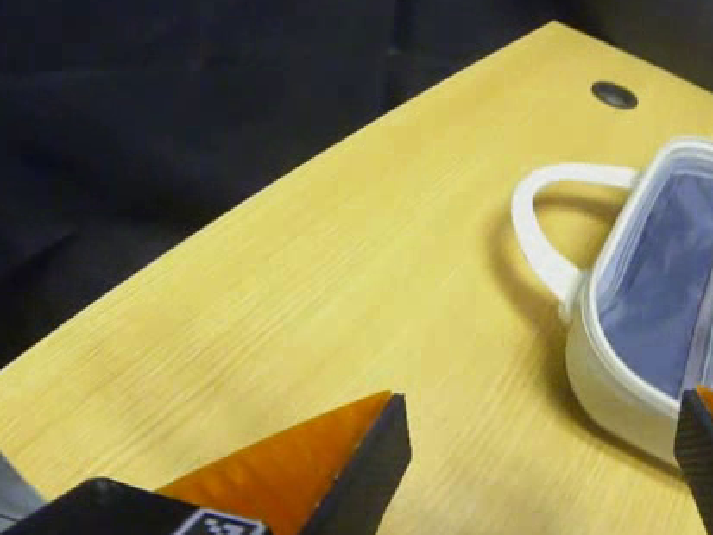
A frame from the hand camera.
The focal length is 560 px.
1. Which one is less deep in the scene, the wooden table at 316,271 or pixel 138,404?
pixel 138,404
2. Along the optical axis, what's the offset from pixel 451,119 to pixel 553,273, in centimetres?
-15.1 cm
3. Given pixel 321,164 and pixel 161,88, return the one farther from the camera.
pixel 161,88
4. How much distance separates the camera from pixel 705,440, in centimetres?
10.9 cm
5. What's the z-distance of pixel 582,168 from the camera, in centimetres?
32.6 cm
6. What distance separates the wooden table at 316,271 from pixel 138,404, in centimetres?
12.9 cm
